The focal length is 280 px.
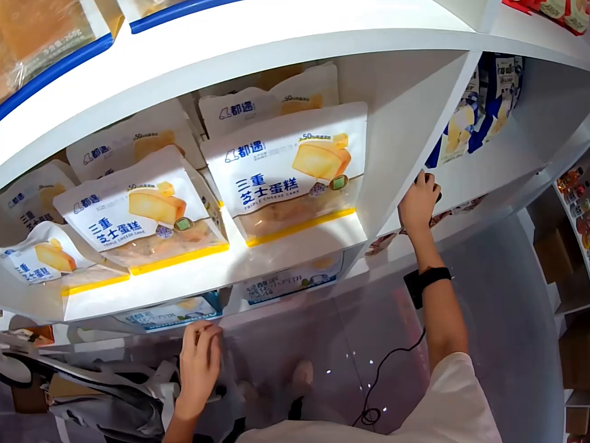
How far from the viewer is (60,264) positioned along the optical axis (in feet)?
1.12

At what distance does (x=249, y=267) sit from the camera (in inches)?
19.39

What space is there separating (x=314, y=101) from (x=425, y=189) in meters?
0.28

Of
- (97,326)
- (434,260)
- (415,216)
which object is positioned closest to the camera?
(434,260)

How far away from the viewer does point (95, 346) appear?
1.18 m

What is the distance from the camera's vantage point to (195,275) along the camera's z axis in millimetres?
481

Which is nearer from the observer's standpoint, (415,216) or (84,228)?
(84,228)

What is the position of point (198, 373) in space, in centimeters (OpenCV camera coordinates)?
(-13.7, 22.7, 34.6)

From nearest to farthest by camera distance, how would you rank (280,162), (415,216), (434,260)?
(280,162) → (434,260) → (415,216)

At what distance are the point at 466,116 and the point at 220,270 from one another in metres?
0.59

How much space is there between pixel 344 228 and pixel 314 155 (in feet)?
0.62

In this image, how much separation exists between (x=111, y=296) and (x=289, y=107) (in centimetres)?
49.9

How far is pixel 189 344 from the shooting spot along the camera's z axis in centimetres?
36.3

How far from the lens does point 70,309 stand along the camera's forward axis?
442mm

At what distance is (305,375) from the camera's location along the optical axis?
47.97 inches

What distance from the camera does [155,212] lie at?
36.7 cm

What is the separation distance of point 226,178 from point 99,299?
408mm

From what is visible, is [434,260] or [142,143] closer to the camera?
[142,143]

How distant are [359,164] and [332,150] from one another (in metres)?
0.06

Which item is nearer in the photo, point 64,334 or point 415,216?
point 415,216

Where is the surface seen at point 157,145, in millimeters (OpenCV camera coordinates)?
(-217, -121, 387)

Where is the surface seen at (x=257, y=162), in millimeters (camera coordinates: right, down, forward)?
(-49, -78, 353)

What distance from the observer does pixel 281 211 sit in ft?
1.50
